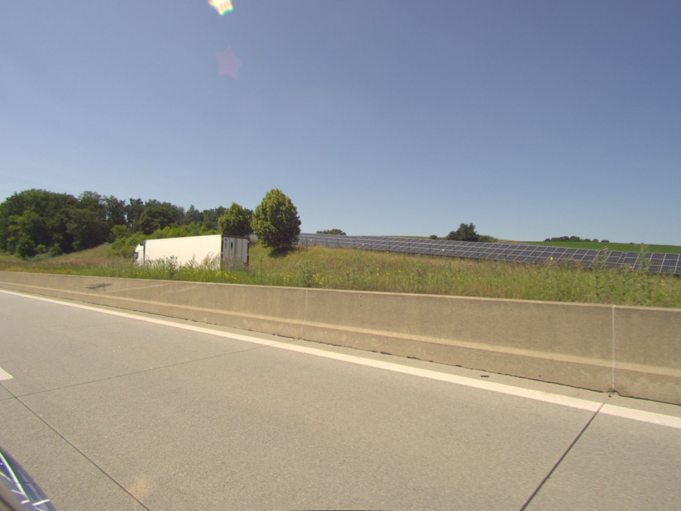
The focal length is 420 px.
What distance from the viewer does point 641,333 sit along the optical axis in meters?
4.53

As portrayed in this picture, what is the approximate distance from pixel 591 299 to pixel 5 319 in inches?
516

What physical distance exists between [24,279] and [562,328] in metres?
24.9

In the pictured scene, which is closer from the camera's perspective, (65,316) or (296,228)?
(65,316)

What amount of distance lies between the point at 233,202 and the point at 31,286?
43.0 metres

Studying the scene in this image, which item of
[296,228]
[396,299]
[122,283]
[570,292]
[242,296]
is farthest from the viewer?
[296,228]

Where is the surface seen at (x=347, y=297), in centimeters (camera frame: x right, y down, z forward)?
(13, 69, 732)

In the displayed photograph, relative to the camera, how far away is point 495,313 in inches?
219

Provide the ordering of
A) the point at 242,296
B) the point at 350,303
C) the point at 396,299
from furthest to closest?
1. the point at 242,296
2. the point at 350,303
3. the point at 396,299

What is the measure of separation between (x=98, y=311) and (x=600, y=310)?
12989 mm

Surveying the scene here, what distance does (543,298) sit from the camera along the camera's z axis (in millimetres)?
5343

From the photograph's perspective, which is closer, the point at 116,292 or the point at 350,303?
the point at 350,303

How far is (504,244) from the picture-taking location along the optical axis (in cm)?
5293

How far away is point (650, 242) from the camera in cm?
530

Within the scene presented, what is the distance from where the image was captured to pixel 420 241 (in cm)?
6033

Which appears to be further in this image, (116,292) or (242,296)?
(116,292)

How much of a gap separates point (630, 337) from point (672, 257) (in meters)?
46.8

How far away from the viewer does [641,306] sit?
15.1 ft

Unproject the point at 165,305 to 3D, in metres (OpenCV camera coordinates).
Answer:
(-4.70, 1.31, 11.45)

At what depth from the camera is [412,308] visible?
645 cm

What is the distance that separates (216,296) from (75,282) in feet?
32.4

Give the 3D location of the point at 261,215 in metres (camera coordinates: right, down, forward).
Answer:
(-9.83, -4.85, 52.57)

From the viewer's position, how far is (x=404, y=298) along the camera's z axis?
21.5 feet
